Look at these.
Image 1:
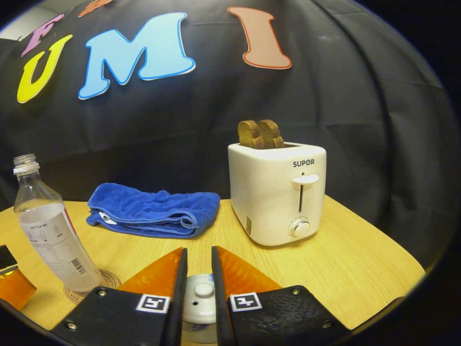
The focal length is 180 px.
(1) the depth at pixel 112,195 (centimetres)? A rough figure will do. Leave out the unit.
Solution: 37
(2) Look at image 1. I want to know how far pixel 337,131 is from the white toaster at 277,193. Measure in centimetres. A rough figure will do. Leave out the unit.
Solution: 38
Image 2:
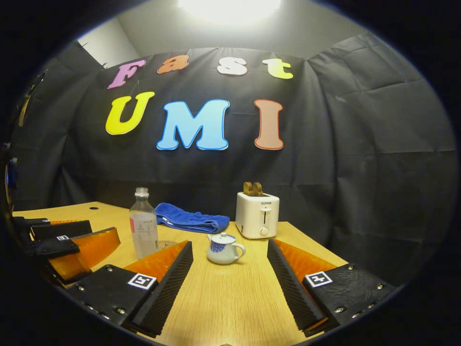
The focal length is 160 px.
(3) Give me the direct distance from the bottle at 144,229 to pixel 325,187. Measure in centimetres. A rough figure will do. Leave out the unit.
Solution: 72
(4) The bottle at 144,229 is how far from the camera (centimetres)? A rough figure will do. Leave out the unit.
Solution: 25
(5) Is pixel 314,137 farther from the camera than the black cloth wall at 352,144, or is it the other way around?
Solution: pixel 314,137
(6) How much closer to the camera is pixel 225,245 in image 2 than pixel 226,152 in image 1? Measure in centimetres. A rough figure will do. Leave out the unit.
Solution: 12
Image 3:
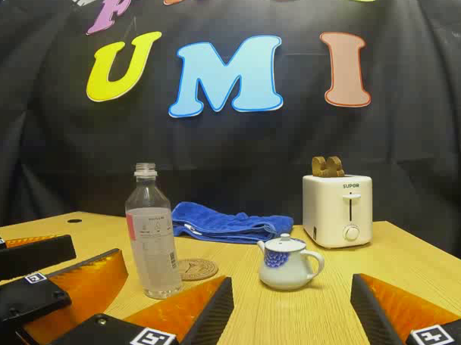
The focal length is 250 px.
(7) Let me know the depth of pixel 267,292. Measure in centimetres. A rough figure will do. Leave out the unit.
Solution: 30
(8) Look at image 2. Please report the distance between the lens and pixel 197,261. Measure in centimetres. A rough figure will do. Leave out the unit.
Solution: 31
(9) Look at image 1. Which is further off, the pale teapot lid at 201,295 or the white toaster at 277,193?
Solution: white toaster
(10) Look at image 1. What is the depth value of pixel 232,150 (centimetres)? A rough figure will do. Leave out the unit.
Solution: 35
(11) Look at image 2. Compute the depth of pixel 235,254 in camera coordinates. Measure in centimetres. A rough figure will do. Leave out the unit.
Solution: 32
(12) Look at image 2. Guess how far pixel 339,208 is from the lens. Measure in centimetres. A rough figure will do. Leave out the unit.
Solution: 53
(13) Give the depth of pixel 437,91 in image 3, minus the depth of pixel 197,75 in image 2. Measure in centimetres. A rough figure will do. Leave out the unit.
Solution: -22
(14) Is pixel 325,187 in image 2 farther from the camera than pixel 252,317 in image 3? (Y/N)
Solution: Y
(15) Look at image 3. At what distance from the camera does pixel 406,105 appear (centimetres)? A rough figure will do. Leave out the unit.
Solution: 59
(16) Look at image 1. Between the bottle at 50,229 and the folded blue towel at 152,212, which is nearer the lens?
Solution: bottle
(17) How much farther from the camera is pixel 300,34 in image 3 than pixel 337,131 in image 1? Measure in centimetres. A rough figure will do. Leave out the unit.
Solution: 22
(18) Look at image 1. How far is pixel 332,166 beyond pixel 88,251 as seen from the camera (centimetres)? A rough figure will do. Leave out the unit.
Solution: 27
